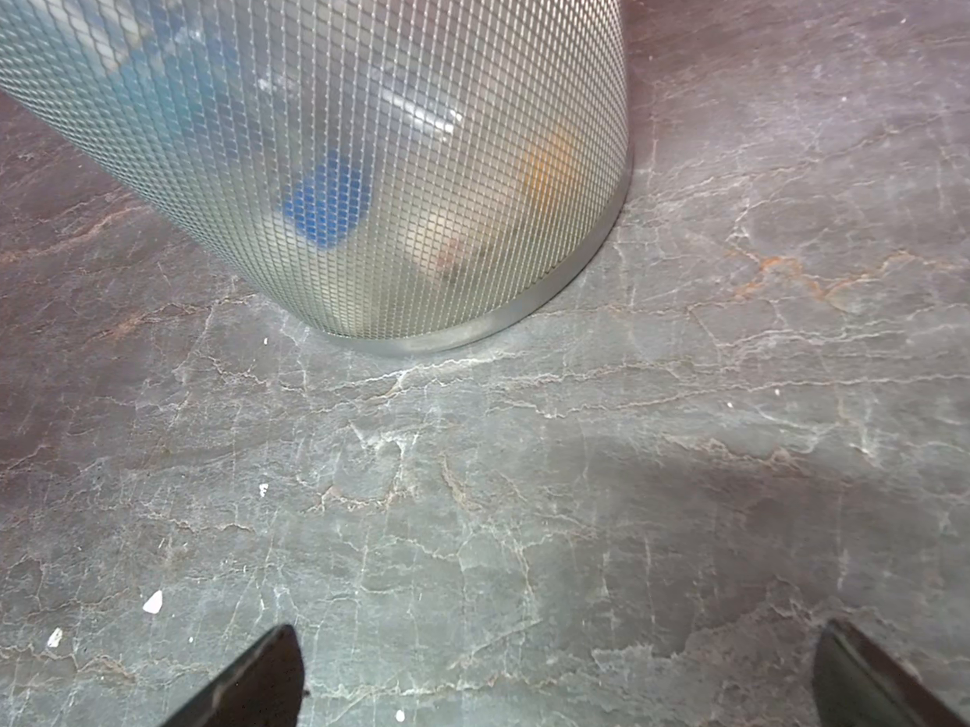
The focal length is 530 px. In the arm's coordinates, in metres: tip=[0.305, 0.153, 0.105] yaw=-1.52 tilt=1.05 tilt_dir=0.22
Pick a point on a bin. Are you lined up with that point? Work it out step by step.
Bin: pixel (343, 77)
Spot straight below the gripper: (624, 677)
Offset right in the image ~ -0.047 m
Offset up in the image ~ 0.131 m
Image right, in the arm's axes = (cos(yaw), sin(yaw)) = (cos(-1.52), sin(-1.52)) = (0.051, -0.999)
Image up, in the arm's axes = (-sin(yaw), cos(yaw)) = (0.999, 0.051)
Move = offset right * image right + offset up * image up = -0.047 * (0.051, -0.999) + 0.131 * (0.999, 0.051) = (0.128, 0.054) m
New position = tip + move = (0.305, 0.153) + (0.128, 0.054) = (0.433, 0.207) m
Length of the move = sqrt(0.128**2 + 0.054**2) = 0.139 m
Lined up (within 0.02 m)? 0.139 >= 0.02, so no
